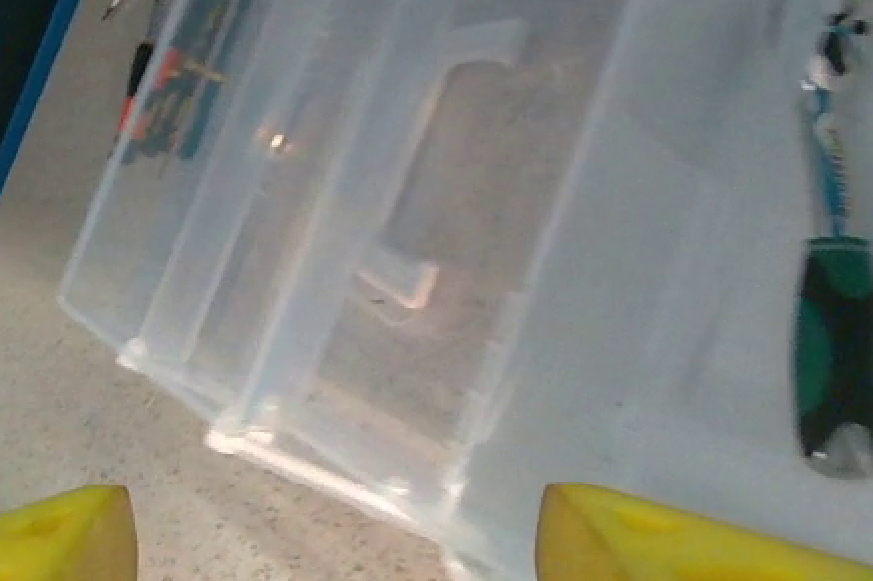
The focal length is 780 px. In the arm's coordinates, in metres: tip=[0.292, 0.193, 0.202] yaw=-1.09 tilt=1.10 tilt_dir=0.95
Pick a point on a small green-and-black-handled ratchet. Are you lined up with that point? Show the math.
Small green-and-black-handled ratchet: pixel (840, 345)
Spot straight below the gripper: (775, 572)
Gap right in the image: about 0.034 m
Gap up in the image: about 0.055 m
Image right, in the arm's axes = (cos(yaw), sin(yaw)) = (cos(-1.09), sin(-1.09)) = (0.462, -0.887)
Image up, in the arm's axes = (-sin(yaw), cos(yaw)) = (0.887, 0.462)
Move = gap right * image right + gap up * image up = 0.034 * (0.462, -0.887) + 0.055 * (0.887, 0.462) = (0.064, -0.005) m
New position = tip + move = (0.292, 0.193) + (0.064, -0.005) = (0.356, 0.188) m
Distance to move = sqrt(0.064^2 + (-0.005)^2) = 0.064 m
Lined up (within 0.02 m)? 0.064 >= 0.02, so no
